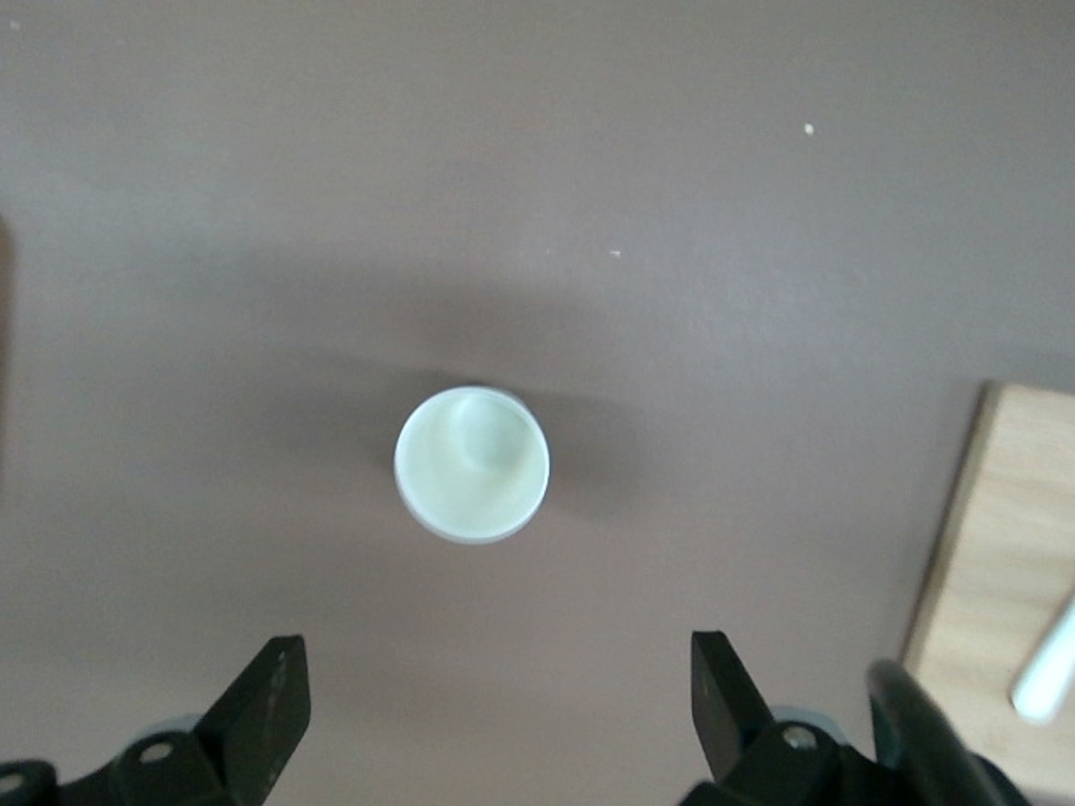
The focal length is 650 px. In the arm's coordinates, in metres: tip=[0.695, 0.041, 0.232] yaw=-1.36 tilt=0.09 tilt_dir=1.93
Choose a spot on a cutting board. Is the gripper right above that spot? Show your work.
Cutting board: at (1001, 575)
Where the gripper would land: (554, 453)
Gap right in the picture ≈ 0.263 m
Gap up in the picture ≈ -0.071 m
Picture right, in the arm's axes = (cos(yaw), sin(yaw)) = (cos(-1.36), sin(-1.36)) = (0.209, -0.978)
Picture up, in the arm's axes = (-sin(yaw), cos(yaw)) = (0.978, 0.209)
Move = gap right × picture right + gap up × picture up = 0.263 × (0.209, -0.978) + (-0.071) × (0.978, 0.209) = (-0.014, -0.272) m
Goal = tip + move = (0.695, 0.041) + (-0.014, -0.272) = (0.681, -0.231) m
Distance to move = √((-0.014)² + (-0.272)²) = 0.272 m
Lined up (within 0.02 m)? 0.272 ≥ 0.02, so no
